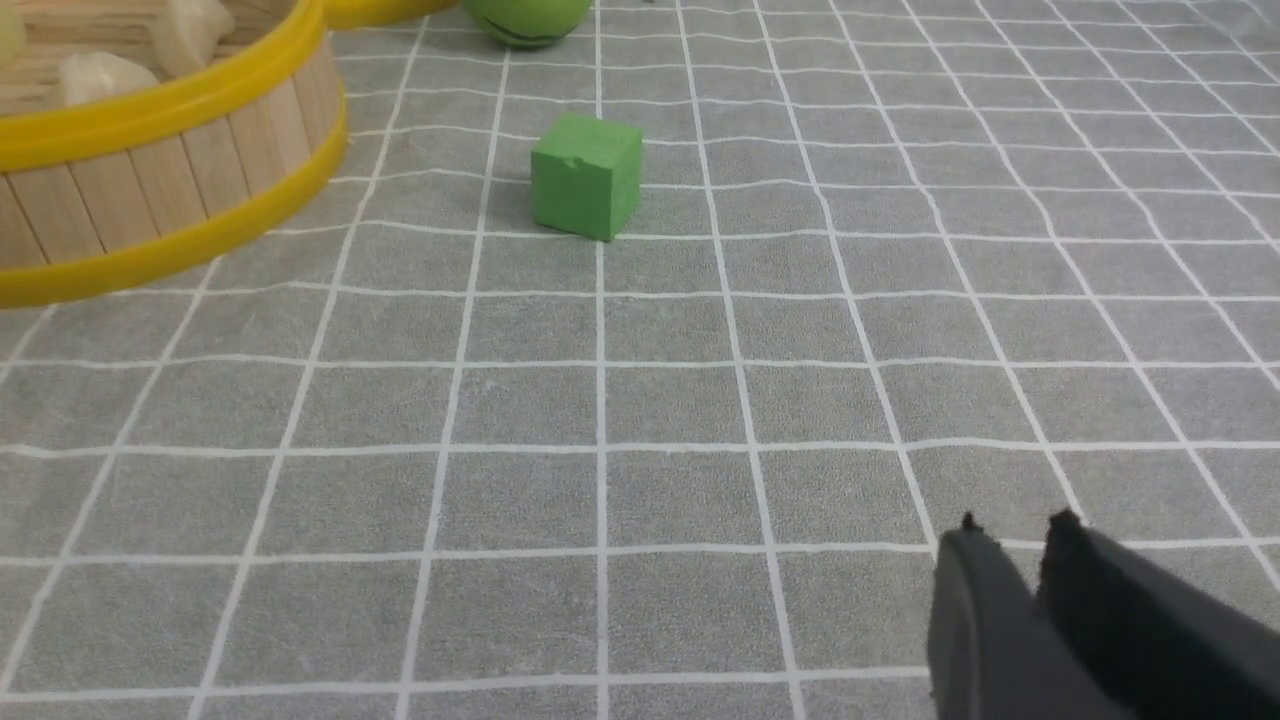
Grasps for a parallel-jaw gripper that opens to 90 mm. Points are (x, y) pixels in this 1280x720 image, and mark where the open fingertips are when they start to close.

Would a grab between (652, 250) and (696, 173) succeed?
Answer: No

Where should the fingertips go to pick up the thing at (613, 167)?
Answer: [[525, 181], [655, 212]]

